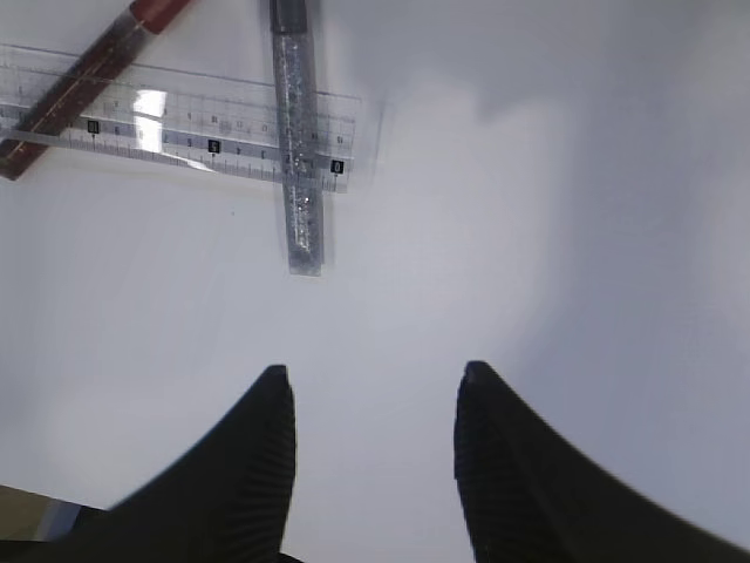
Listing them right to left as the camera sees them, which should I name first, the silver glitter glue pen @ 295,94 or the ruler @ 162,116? The silver glitter glue pen
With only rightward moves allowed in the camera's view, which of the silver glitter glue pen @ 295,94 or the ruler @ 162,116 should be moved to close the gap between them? The ruler
